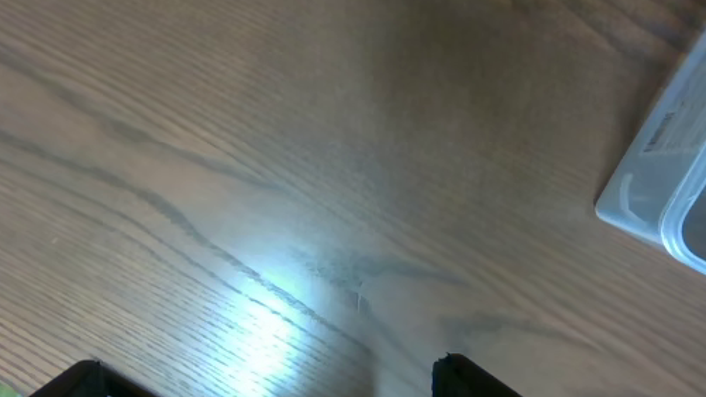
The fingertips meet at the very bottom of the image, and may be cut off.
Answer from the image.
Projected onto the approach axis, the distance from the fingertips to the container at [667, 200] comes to 13.3 cm.
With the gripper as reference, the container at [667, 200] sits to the right.
